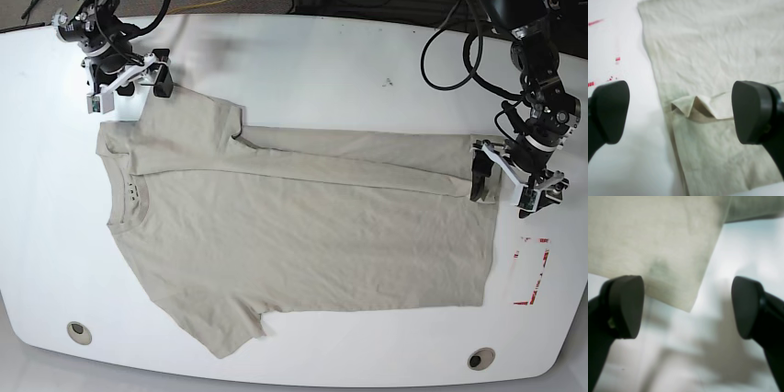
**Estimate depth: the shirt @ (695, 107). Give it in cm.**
20.1 cm.

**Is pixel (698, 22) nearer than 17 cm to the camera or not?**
Nope.

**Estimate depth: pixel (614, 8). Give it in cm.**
31.4 cm.

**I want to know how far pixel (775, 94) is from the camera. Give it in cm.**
7.1 cm.

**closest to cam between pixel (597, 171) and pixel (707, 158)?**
Pixel (707, 158).

